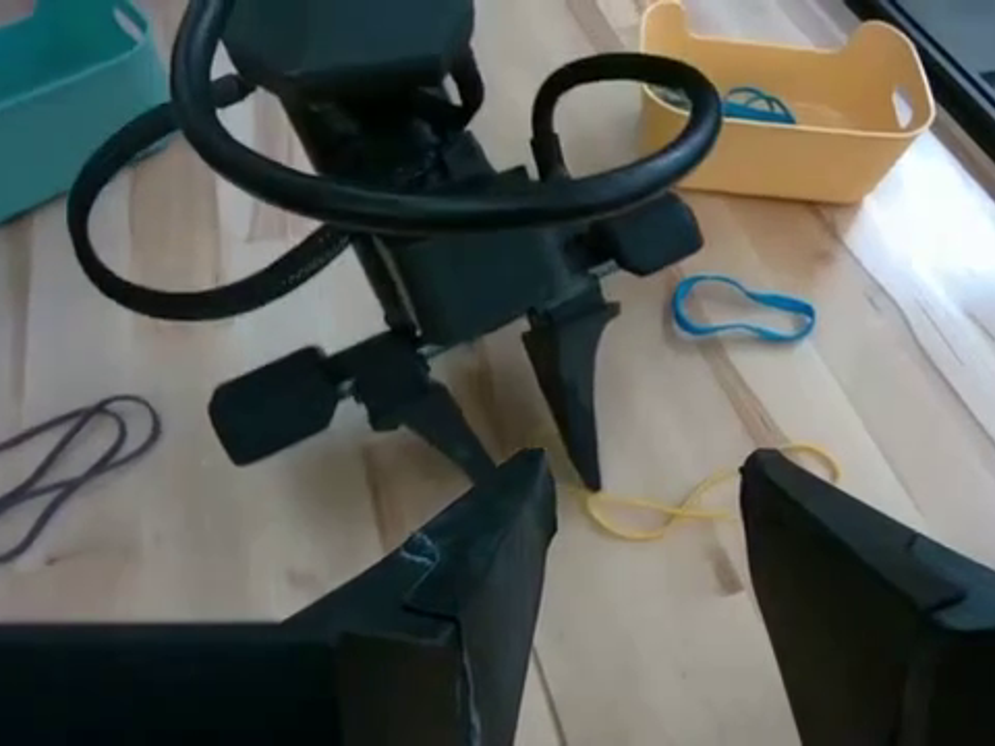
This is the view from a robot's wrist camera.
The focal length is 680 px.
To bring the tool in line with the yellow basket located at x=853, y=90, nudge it right.
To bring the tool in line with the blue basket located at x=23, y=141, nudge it left.
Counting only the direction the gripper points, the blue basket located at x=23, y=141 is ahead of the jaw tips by 23.4 cm.
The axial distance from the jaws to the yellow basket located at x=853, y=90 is 34.6 cm.
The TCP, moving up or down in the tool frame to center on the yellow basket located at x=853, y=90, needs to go 7.1 cm up.
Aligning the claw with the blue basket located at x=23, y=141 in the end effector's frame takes 28.0 cm left and 4.5 cm up.
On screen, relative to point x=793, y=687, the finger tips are higher.
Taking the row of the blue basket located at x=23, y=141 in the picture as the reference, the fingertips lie below it.
